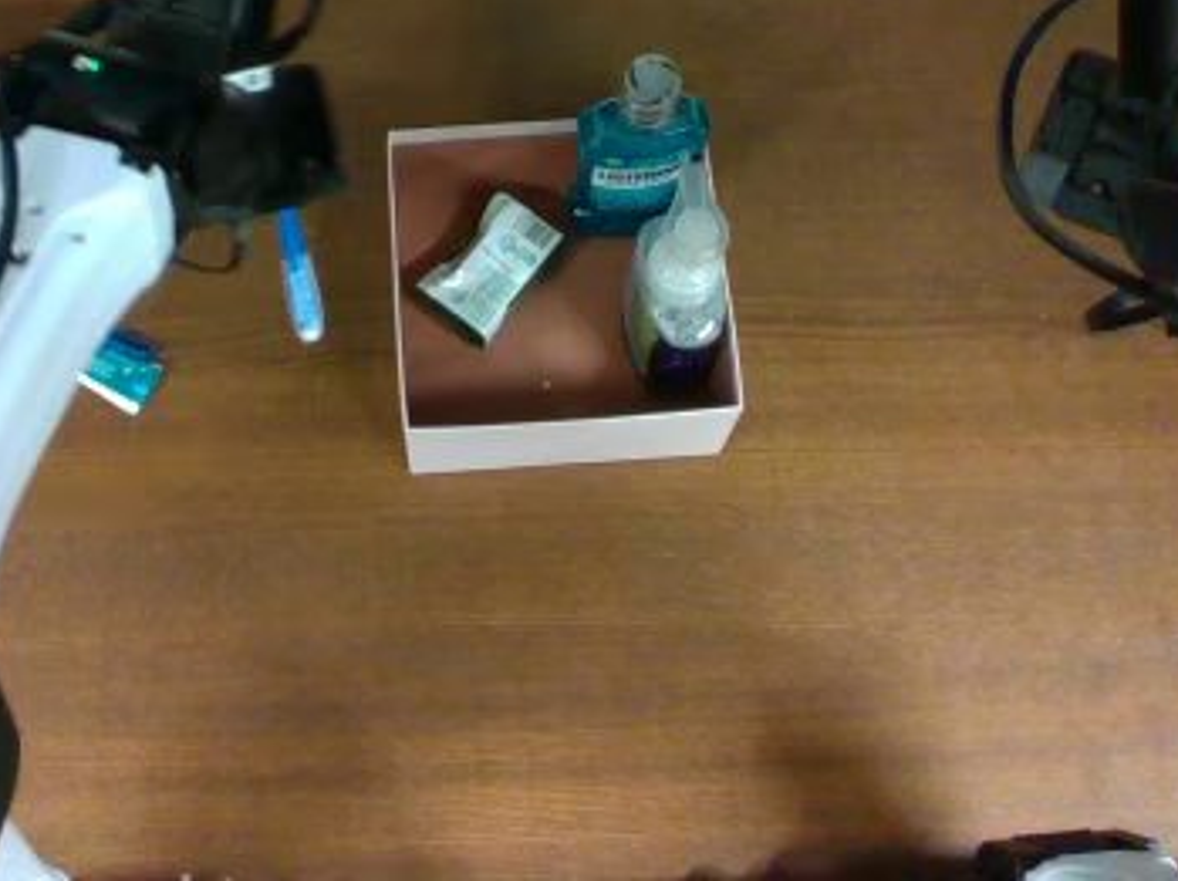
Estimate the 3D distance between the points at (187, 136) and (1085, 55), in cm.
37.6
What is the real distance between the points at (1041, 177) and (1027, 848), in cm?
30.5
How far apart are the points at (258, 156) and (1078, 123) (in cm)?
35.5
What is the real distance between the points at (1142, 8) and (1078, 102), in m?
0.129
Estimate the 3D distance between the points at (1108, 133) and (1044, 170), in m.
0.042
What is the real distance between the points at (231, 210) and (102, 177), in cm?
21.0
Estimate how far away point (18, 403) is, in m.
0.482
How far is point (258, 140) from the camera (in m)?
0.688
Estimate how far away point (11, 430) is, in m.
0.481
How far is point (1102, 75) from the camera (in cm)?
64.9
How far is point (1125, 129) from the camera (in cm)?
62.9
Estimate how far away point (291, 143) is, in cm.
74.0
